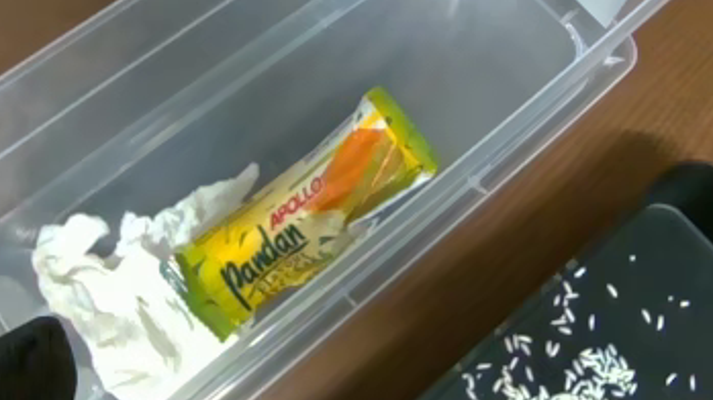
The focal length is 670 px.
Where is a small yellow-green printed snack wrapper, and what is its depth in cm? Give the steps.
Position in the image: (284, 235)
Edges: (191, 309), (412, 125)
Apparent span = √((412 - 191)² + (309 - 125)²) = 288 px
Physical span ≈ 13.3 cm
Depth = focal length × physical span / apparent span = 670 × 13.3 / 288 = 30.9 cm
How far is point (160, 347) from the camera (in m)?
0.27
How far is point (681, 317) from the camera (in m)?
0.31
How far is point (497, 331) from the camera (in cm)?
30.3
